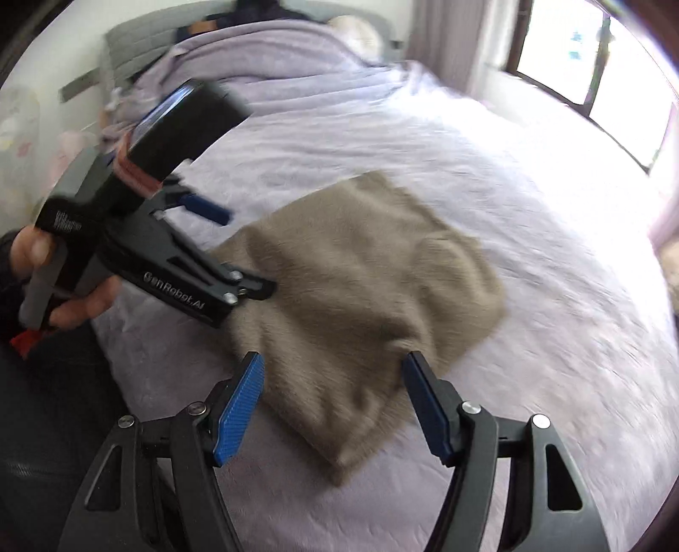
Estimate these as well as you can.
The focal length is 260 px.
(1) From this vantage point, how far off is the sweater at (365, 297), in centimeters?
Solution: The sweater at (365, 297) sits about 18.4 centimeters away.
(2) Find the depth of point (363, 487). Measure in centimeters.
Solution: Looks like 13.0 centimeters.
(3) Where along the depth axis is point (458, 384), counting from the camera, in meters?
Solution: Point (458, 384) sits about 0.179 meters away.
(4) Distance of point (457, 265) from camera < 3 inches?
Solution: no
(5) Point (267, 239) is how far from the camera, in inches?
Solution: Looks like 8.2 inches.
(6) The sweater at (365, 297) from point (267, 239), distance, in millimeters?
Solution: Estimated: 93 millimeters.
